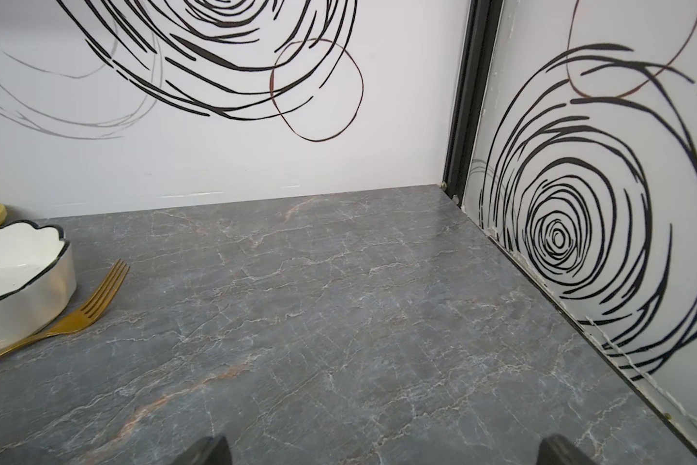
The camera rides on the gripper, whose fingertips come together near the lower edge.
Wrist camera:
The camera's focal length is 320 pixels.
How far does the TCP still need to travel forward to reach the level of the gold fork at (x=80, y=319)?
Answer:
15.7cm
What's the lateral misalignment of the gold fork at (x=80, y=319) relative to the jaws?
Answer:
left by 25.2cm
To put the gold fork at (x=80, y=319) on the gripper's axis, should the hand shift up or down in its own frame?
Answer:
down
